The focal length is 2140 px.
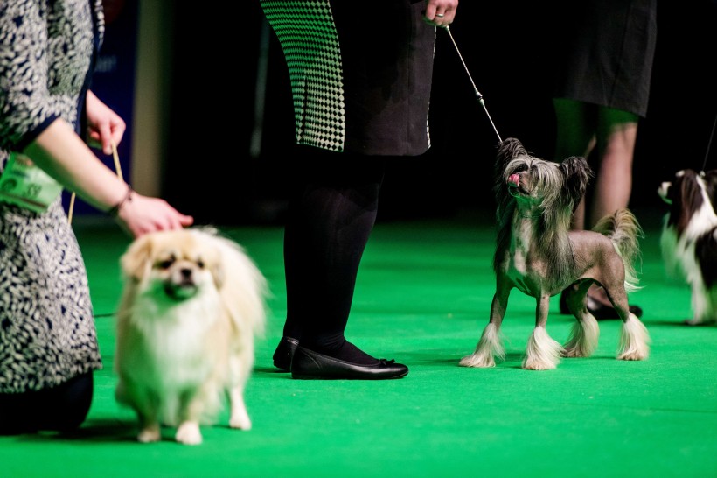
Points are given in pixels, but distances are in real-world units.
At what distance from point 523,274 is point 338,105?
2.96 feet

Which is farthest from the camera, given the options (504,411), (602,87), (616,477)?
(602,87)

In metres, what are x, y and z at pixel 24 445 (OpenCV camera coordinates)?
(-0.59, 0.36, 3.77)

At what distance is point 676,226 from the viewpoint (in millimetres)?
7801

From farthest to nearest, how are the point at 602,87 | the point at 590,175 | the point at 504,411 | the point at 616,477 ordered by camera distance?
the point at 602,87
the point at 590,175
the point at 504,411
the point at 616,477

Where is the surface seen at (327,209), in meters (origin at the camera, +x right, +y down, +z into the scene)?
(-0.07, -0.07, 5.09)

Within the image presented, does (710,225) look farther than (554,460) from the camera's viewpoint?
Yes

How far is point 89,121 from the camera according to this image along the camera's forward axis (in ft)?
14.3

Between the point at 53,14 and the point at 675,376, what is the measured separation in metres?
2.08

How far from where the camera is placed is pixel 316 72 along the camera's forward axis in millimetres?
5051

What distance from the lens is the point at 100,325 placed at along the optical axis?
679 centimetres

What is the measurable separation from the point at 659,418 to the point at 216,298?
1114mm

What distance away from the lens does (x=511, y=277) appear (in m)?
5.68

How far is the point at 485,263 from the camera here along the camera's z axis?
1100cm

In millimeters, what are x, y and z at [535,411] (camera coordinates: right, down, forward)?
(368, 359, 4445)

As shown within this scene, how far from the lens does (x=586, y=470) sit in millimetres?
3529

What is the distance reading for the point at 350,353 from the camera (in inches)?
205

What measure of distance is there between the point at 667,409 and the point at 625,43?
2.95m

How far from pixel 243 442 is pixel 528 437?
54cm

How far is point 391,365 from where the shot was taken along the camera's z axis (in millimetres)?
5223

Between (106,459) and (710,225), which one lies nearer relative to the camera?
(106,459)

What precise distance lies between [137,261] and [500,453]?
2.38 ft

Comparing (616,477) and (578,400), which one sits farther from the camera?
(578,400)
